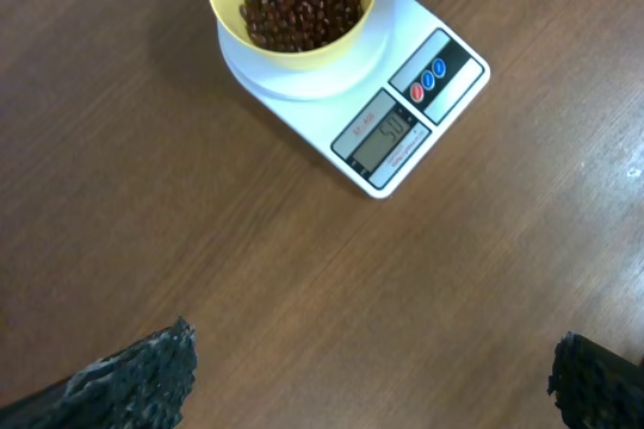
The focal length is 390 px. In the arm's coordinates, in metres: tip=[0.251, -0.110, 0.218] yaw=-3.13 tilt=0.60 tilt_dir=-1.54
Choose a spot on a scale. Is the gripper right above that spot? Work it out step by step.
Scale: at (373, 106)
Going straight down, the gripper lands at: (383, 297)
Error right in the picture ≈ -0.008 m
Error up in the picture ≈ 0.155 m
Picture right, in the arm's axes = (cos(yaw), sin(yaw)) = (cos(-3.13), sin(-3.13)) = (-1.000, -0.012)
Picture up, in the arm's axes = (-sin(yaw), cos(yaw)) = (0.012, -1.000)
Move = error right * picture right + error up * picture up = -0.008 * (-1.000, -0.012) + 0.155 * (0.012, -1.000) = (0.010, -0.155) m
New position = tip + move = (0.251, -0.110) + (0.010, -0.155) = (0.261, -0.265) m
Distance to move = sqrt(0.010^2 + (-0.155)^2) = 0.155 m
Lined up (within 0.02 m)? 0.155 >= 0.02, so no
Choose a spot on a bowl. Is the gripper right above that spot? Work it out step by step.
Bowl: at (310, 60)
Going straight down, the gripper lands at: (383, 297)
Error right in the picture ≈ -0.052 m
Error up in the picture ≈ 0.169 m
Picture right, in the arm's axes = (cos(yaw), sin(yaw)) = (cos(-3.13), sin(-3.13)) = (-1.000, -0.012)
Picture up, in the arm's axes = (-sin(yaw), cos(yaw)) = (0.012, -1.000)
Move = error right * picture right + error up * picture up = -0.052 * (-1.000, -0.012) + 0.169 * (0.012, -1.000) = (0.054, -0.168) m
New position = tip + move = (0.251, -0.110) + (0.054, -0.168) = (0.305, -0.278) m
Distance to move = sqrt(0.054^2 + (-0.168)^2) = 0.176 m
Lined up (within 0.02 m)? 0.176 >= 0.02, so no
